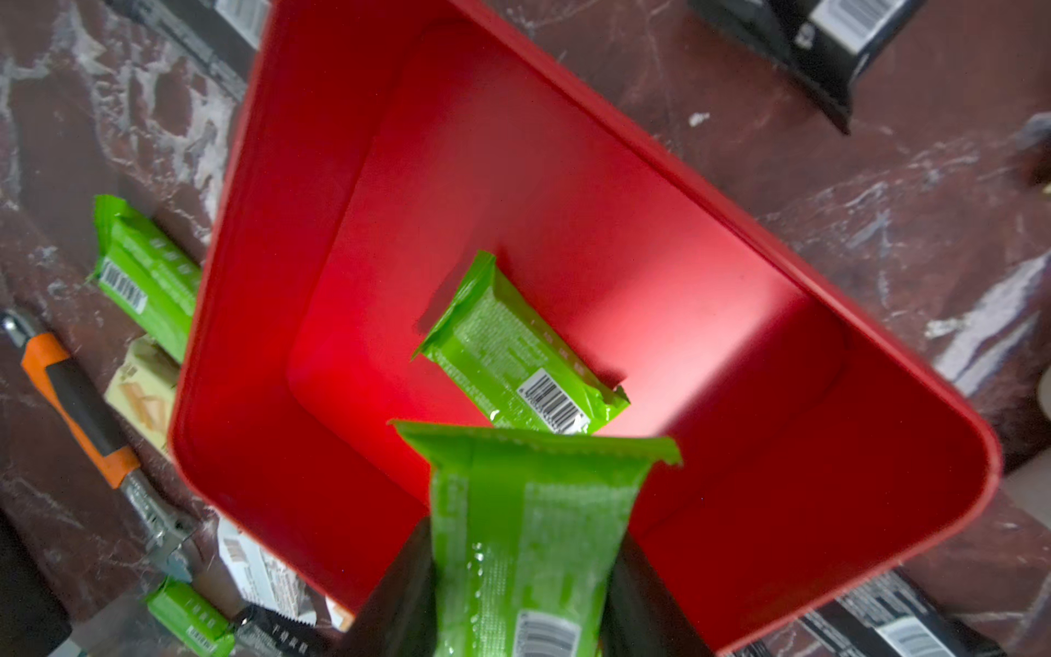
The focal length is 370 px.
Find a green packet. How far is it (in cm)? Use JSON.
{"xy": [494, 345], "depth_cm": 14.6}
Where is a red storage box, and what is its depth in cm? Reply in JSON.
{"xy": [425, 144], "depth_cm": 13.6}
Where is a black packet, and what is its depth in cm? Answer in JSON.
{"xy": [823, 37], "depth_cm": 9.4}
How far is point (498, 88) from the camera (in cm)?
12.4
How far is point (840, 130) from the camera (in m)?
0.10
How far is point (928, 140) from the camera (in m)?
0.10
